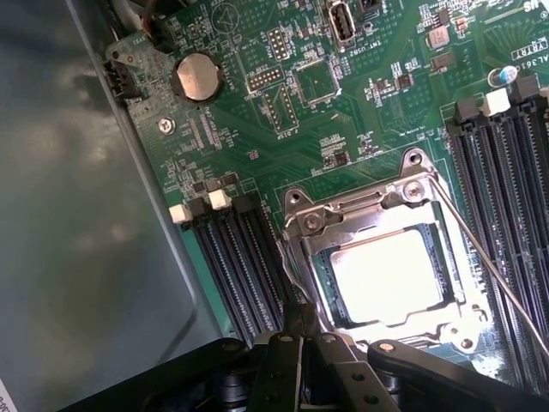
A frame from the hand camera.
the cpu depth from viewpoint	6 inches
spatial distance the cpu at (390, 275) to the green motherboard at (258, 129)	4 inches
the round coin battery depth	6 inches
